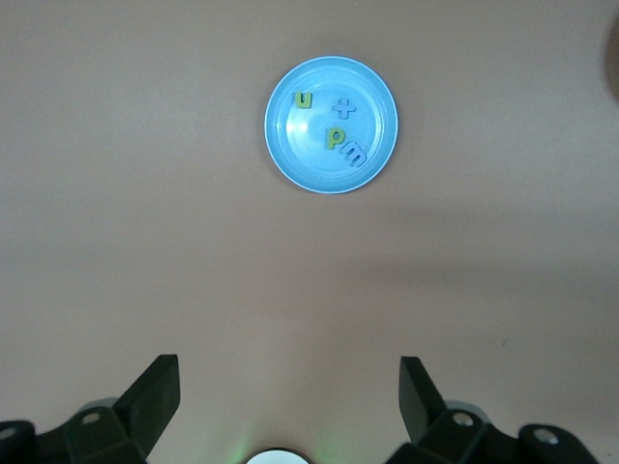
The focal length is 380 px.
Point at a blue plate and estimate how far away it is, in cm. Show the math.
Location: (291, 145)
Edge pixels: (331, 56), (331, 193)
Apparent size = 193 - 56 = 137 px
Physical size ~ 20.2 cm
Depth = focal length * physical size / apparent size = 380 * 20.2 / 137 = 56.0 cm
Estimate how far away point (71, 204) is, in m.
0.62
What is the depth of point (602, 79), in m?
0.56
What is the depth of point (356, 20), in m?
0.55
